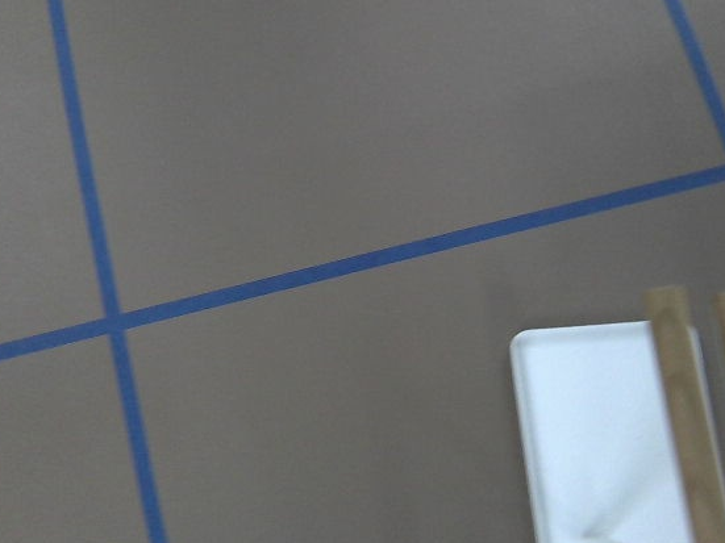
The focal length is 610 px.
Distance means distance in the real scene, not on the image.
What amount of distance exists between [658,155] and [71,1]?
0.40 metres

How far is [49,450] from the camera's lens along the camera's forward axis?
363 millimetres

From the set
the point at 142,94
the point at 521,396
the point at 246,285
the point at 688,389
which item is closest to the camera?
the point at 688,389

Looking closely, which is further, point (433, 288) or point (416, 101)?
point (416, 101)

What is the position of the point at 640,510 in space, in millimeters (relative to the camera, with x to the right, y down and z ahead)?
(156, 134, 335)

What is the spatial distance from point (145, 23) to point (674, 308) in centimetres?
37.2

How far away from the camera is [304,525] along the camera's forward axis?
346 mm

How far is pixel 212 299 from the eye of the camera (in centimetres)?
37.6

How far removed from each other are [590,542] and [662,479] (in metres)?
0.06

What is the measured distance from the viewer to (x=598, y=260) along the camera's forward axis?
368 mm

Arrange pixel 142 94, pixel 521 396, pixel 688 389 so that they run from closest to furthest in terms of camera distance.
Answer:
1. pixel 688 389
2. pixel 521 396
3. pixel 142 94

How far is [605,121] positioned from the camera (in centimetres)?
38.7

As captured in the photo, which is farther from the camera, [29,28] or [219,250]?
[29,28]

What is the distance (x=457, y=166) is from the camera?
0.39m

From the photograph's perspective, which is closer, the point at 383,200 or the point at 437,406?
the point at 437,406

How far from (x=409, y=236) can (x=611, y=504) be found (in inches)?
7.61

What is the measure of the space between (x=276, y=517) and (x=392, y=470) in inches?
2.81

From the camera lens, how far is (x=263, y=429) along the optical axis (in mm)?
358

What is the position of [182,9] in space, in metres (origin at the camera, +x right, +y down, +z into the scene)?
(-0.121, -0.176, 0.419)

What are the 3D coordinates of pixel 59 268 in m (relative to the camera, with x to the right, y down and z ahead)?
(-0.187, -0.002, 0.385)

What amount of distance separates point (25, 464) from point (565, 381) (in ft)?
1.05

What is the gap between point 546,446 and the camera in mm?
345

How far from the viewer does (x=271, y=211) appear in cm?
38.6
